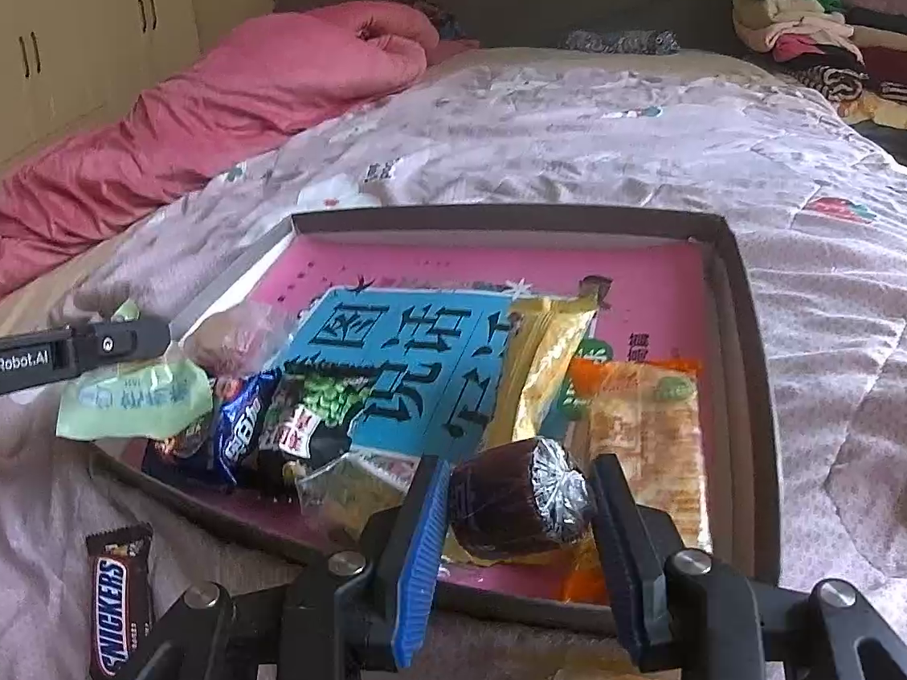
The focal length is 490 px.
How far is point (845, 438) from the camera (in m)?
0.169
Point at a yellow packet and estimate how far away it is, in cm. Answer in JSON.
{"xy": [546, 357], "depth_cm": 18.1}
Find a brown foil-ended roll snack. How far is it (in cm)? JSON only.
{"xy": [520, 498], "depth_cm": 10.4}
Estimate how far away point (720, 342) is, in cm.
21.7
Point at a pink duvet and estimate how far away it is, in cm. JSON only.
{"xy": [206, 134], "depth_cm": 60.2}
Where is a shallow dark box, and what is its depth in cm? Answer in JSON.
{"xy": [756, 389], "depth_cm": 17.0}
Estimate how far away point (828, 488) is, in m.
0.164
